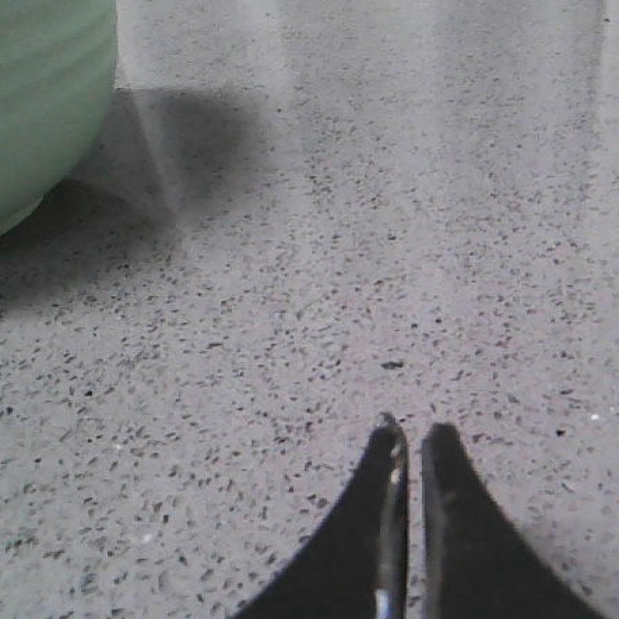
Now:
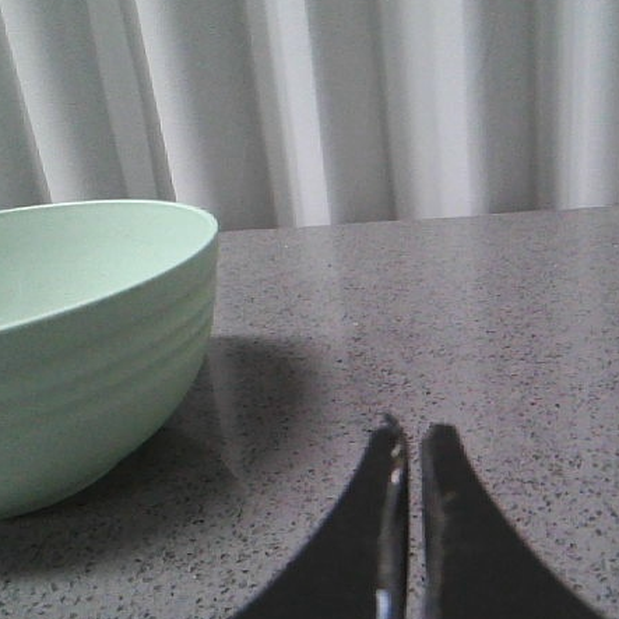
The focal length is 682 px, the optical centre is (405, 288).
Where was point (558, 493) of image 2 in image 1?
[515, 229]
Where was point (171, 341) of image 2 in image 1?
[56, 55]
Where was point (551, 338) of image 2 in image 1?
[515, 81]
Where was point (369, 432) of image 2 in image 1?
[312, 178]
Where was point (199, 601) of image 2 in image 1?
[124, 340]
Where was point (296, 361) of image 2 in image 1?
[230, 111]
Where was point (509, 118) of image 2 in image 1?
out of view
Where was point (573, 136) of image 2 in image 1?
out of view
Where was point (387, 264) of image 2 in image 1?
[334, 12]
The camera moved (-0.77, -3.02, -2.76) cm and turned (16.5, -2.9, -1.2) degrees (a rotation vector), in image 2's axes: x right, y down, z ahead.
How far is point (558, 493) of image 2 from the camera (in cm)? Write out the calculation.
Match in image 1: (515, 229)
Lens distortion: small
Corrected for the turn = (515, 229) rotated by (-16.5, 2.9, 1.2) degrees = (552, 431)
Disparity in y = 431 - 493 = -62 px
Pixels from centre = 431 - 288 = 143 px
Depth = (focal length * move down - pixels from centre * move ahead) / disparity = (682 * (-3.02) - 143 * (-2.76)) / (-62) = (-2059.64 - (-394.68)) / (-62) = -1664.96 / (-62) = 26.9 cm
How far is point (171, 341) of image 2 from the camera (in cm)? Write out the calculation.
Match in image 1: (56, 55)
Lens distortion: small
Corrected for the turn = (56, 55) rotated by (-16.5, 2.9, 1.2) degrees = (118, 256)
Disparity in y = 256 - 341 = -85 px
Pixels from centre = 256 - 288 = -32 px
Depth = (focal length * move down - pixels from centre * move ahead) / disparity = (682 * (-3.02) - (-32) * (-2.76)) / (-85) = (-2059.64 - 88.32) / (-85) = -2147.96 / (-85) = 25.3 cm
